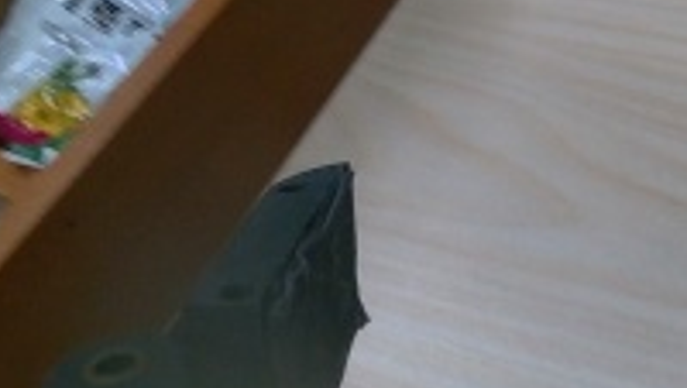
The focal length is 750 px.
[INFO] the wooden box @ 197,128 observed depth (meters): 0.169
[INFO] range to the spot at pixel 554,297 (meters): 0.163
[INFO] the spot at pixel 455,70 vs the spot at pixel 383,324 depth delta (meters): 0.035
